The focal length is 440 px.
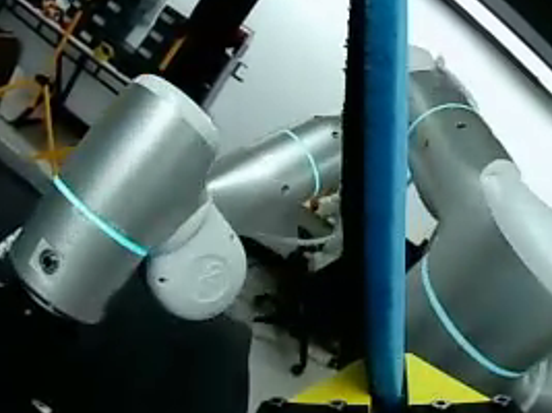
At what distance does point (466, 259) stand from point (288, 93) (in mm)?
2938

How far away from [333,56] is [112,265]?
9.781 feet

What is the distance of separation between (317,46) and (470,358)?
9.903 ft

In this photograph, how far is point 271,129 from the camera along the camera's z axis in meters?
3.141

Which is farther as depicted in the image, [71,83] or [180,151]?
[71,83]

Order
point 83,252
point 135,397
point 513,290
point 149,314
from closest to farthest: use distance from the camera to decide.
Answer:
point 513,290 → point 83,252 → point 135,397 → point 149,314

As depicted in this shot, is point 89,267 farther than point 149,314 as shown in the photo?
No

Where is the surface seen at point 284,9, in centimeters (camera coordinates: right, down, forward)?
(0.1, -141.4, 294.4)

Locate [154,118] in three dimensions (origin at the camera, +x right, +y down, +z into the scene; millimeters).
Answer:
(-91, -62, 308)

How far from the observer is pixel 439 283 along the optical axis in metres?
0.282

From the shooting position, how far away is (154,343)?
2.535 ft

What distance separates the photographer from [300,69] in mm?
3043

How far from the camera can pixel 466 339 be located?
0.870ft

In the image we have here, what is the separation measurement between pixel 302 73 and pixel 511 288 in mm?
2984

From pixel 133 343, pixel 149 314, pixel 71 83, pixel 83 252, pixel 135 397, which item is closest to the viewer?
pixel 83 252

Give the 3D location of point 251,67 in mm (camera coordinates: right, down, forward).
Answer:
(-209, -988, 3037)

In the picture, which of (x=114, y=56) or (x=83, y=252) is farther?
(x=114, y=56)

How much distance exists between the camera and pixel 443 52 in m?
2.998

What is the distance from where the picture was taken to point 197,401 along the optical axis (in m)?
0.703

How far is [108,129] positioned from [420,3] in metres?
3.217

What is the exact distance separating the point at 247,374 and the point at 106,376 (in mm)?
321

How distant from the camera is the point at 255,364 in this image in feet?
7.801

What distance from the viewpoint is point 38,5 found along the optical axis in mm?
2522
